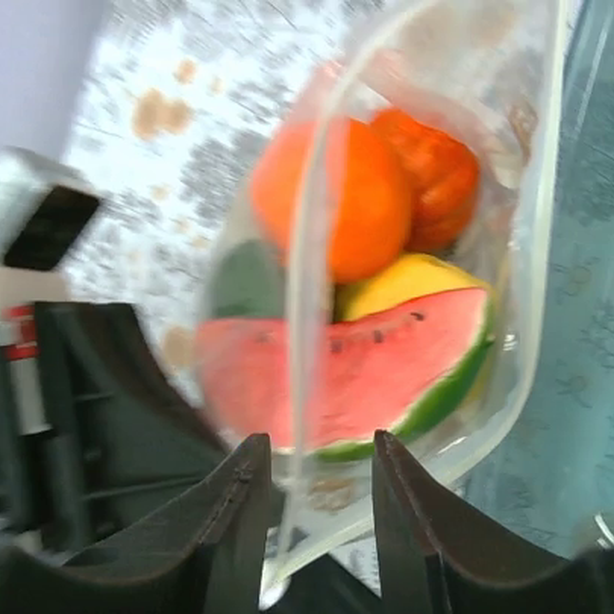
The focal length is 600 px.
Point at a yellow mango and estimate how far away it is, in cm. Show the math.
Pixel: (400, 282)
Edges: (338, 298), (460, 268)
Size in pixels = √((460 − 338)² + (298 − 268)²) = 126 px
True size ≈ 5.7 cm
Distance from the camera = focal length × true size ÷ size in pixels = 600 × 5.7 ÷ 126 = 27.1 cm
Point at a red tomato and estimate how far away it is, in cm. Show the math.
Pixel: (443, 173)
Edges: (418, 122), (454, 241)
Size in pixels = √((454 − 418)² + (241 − 122)²) = 124 px
True size ≈ 6.2 cm
Distance from the camera = focal length × true size ÷ size in pixels = 600 × 6.2 ÷ 124 = 30.0 cm
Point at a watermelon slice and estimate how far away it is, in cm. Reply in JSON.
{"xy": [341, 372], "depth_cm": 25.6}
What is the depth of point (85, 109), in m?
0.60
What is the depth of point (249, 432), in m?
0.26
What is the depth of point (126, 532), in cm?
8.7
